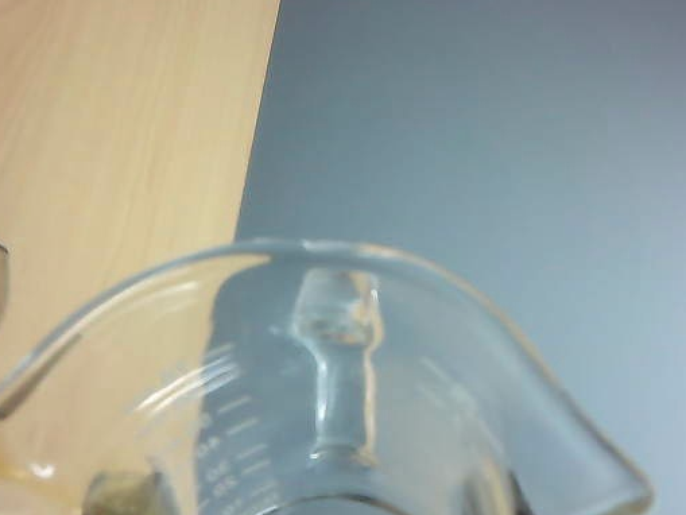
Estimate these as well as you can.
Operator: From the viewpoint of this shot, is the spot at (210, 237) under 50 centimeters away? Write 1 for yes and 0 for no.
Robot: 0
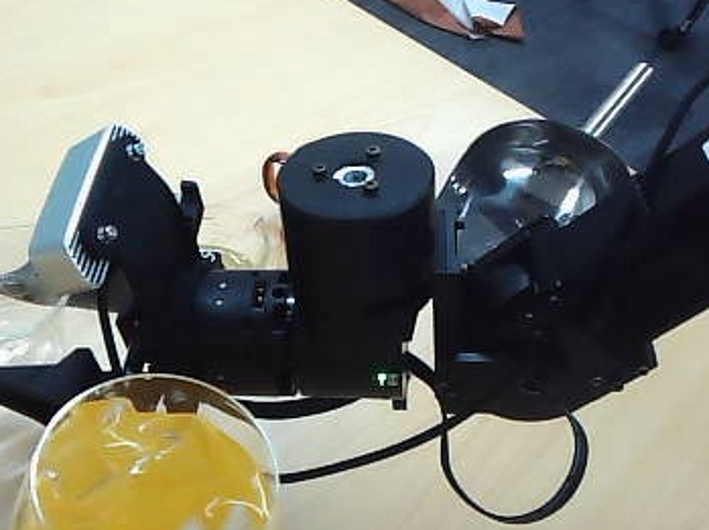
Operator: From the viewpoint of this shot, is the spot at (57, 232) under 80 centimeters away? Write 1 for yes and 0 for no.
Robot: 1
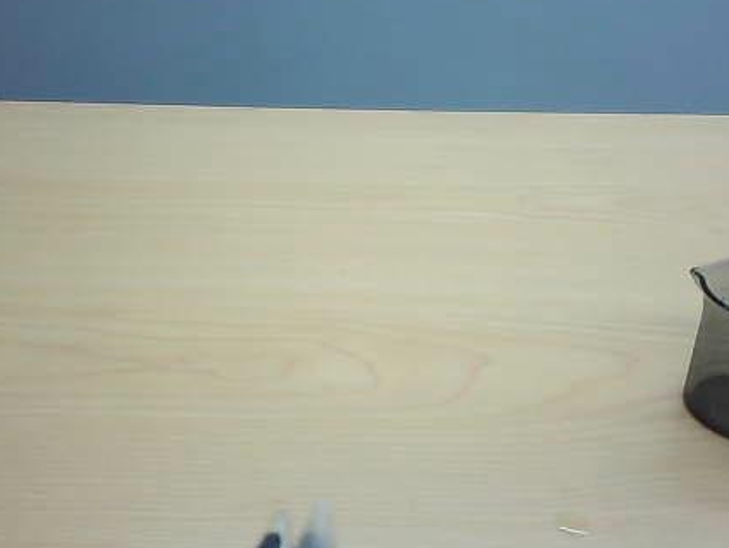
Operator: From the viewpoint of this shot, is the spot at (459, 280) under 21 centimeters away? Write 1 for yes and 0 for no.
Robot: 0
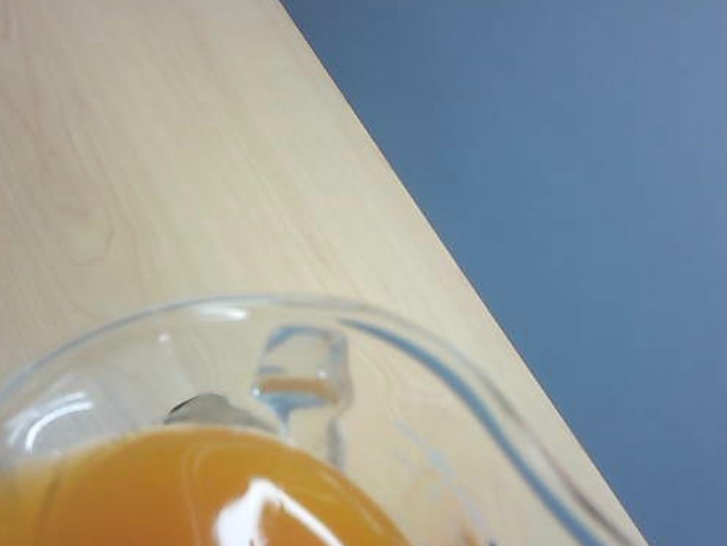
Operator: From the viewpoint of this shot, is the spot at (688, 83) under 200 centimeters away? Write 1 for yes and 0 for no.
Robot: 1
